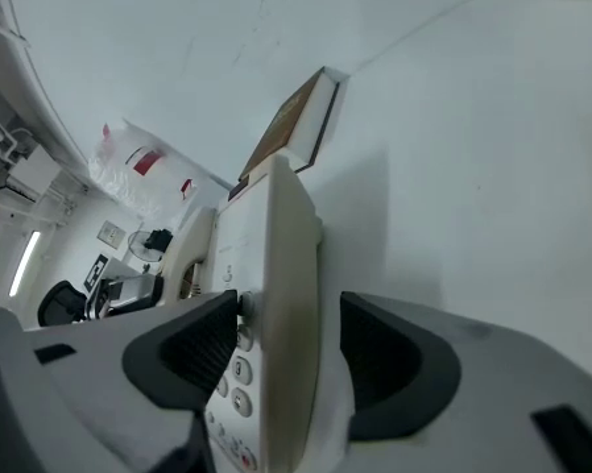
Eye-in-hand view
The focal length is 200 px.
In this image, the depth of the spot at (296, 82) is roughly 32.5 cm.
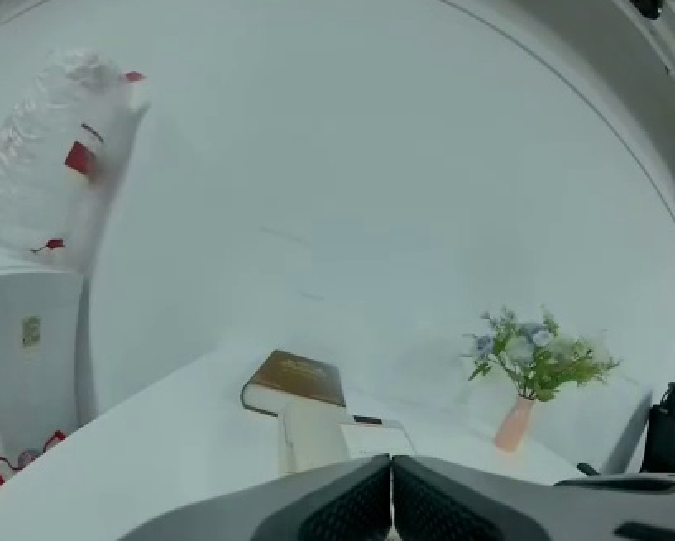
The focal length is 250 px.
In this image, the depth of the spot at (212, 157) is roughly 60.6 cm.
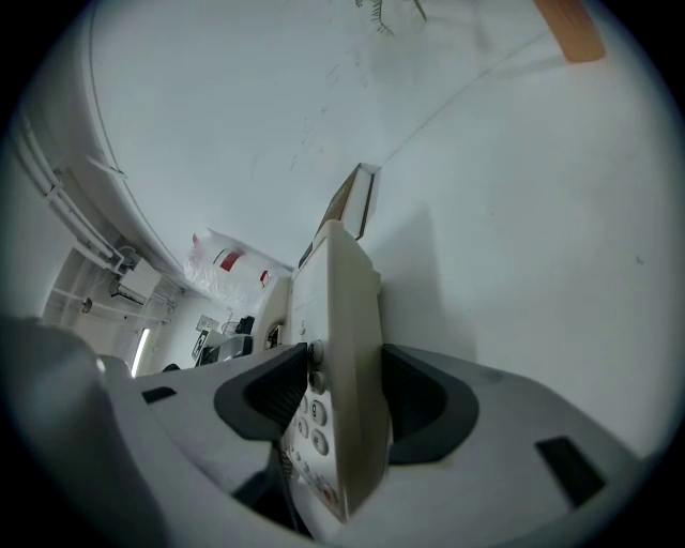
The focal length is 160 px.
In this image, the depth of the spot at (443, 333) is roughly 9.1 cm.
